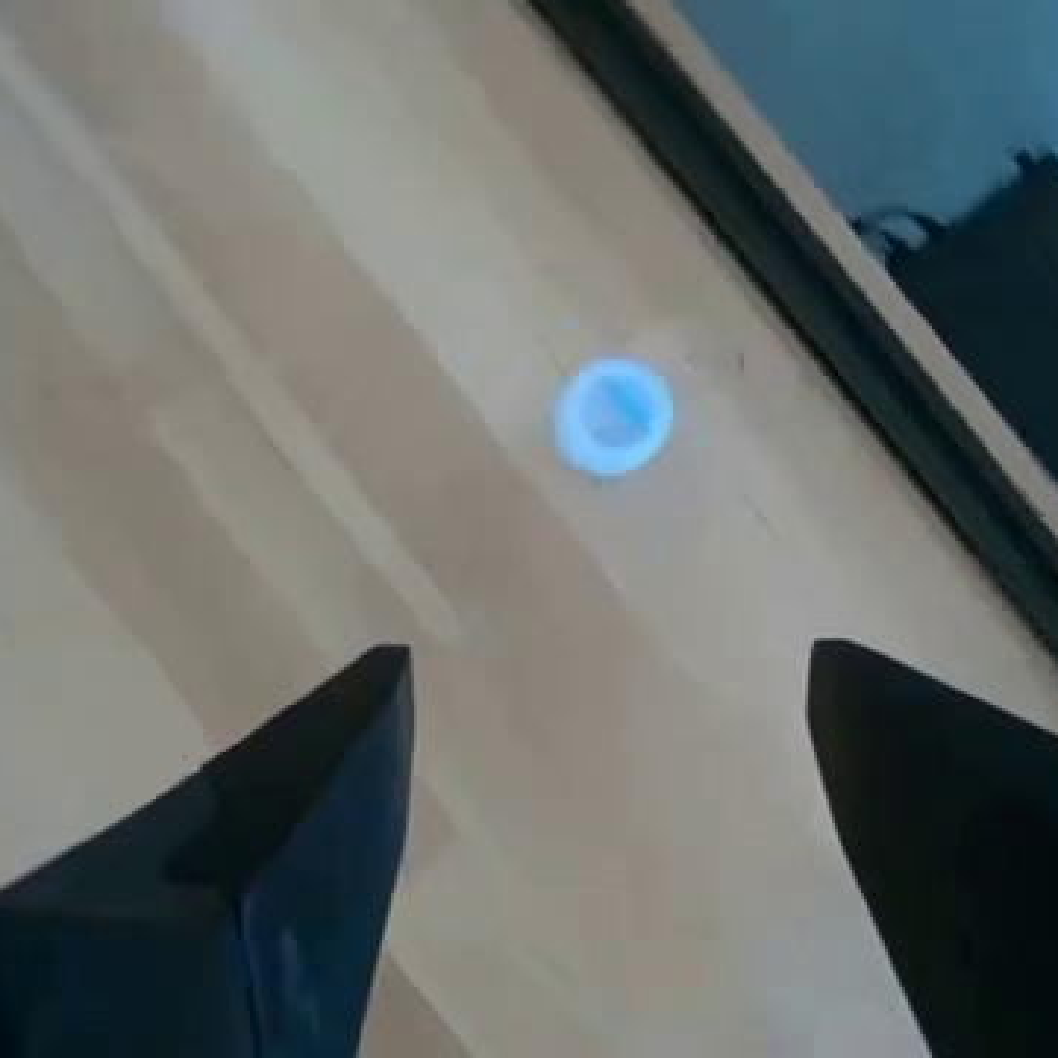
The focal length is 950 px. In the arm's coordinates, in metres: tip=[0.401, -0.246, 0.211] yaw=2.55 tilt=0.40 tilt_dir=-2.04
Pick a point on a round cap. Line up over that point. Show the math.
Round cap: pixel (618, 415)
Spot straight below the gripper: (593, 601)
Gap right in the image ≈ 0.006 m
Gap up in the image ≈ 0.054 m
Image right, in the arm's axes = (cos(yaw), sin(yaw)) = (cos(2.55), sin(2.55)) = (-0.830, 0.558)
Image up, in the arm's axes = (-sin(yaw), cos(yaw)) = (-0.558, -0.830)
Move = gap right × image right + gap up × image up = 0.006 × (-0.830, 0.558) + 0.054 × (-0.558, -0.830) = (-0.035, -0.041) m
Target = tip + move = (0.401, -0.246) + (-0.035, -0.041) = (0.366, -0.287) m
Length of the move = √((-0.035)² + (-0.041)²) = 0.054 m
Lined up before the move (within 0.02 m)? 0.054 ≥ 0.02, so no
